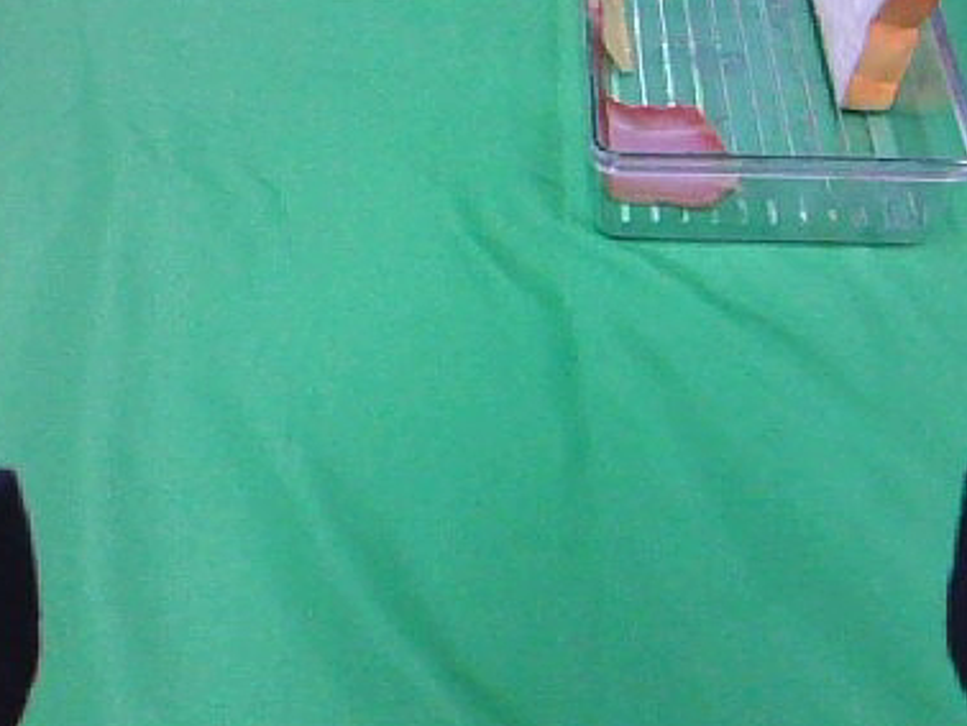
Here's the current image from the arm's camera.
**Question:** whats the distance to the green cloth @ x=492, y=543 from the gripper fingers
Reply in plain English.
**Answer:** Right now, the green cloth @ x=492, y=543 is 27.3 centimeters from the gripper tips.

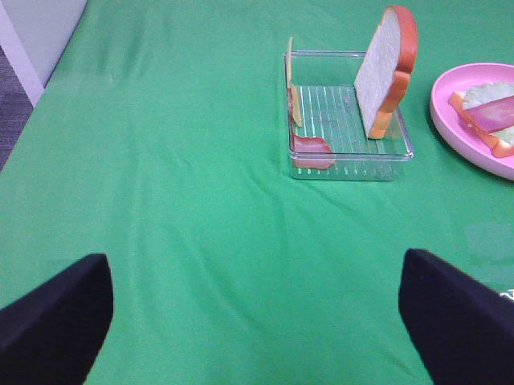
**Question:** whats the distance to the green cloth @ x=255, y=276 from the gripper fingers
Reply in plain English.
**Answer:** Right now, the green cloth @ x=255, y=276 is 27.1 centimeters from the gripper tips.

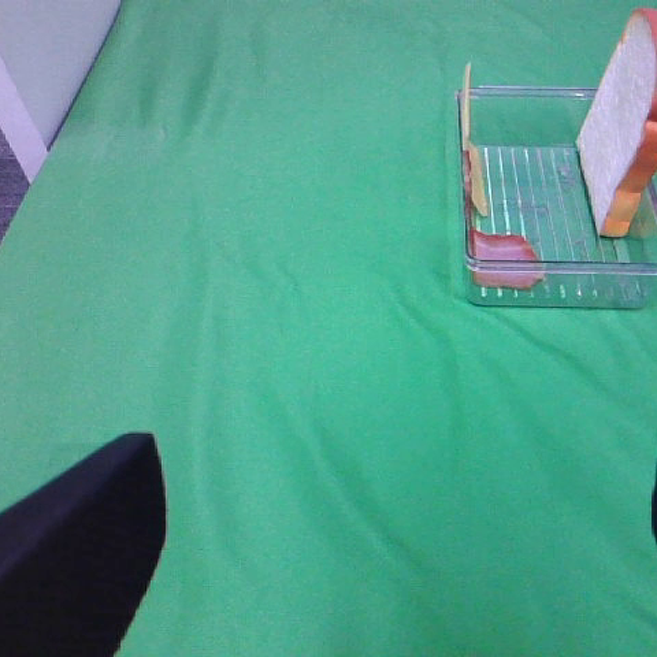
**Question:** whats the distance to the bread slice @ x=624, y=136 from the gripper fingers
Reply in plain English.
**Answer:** Right now, the bread slice @ x=624, y=136 is 39.9 centimeters from the gripper tips.

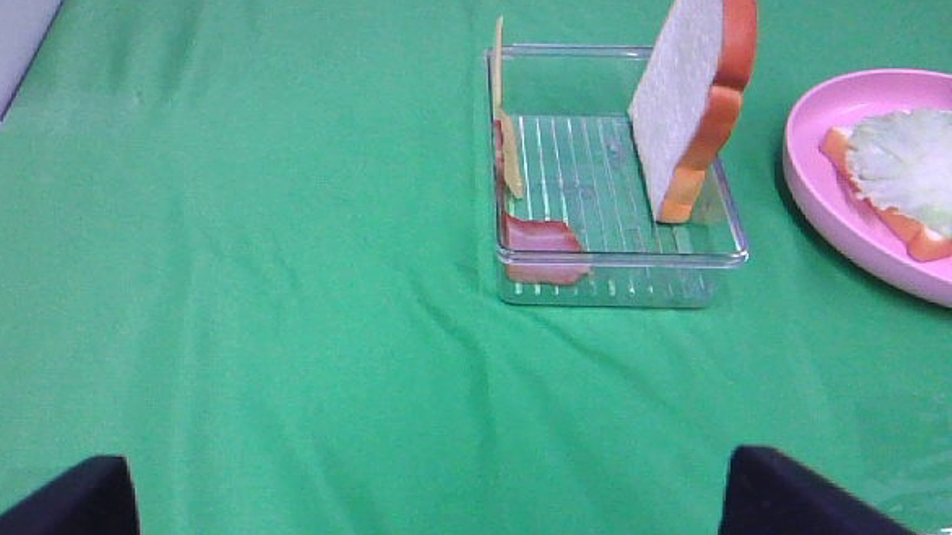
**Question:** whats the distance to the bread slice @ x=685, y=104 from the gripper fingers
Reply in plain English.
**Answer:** Right now, the bread slice @ x=685, y=104 is 39.9 centimeters from the gripper tips.

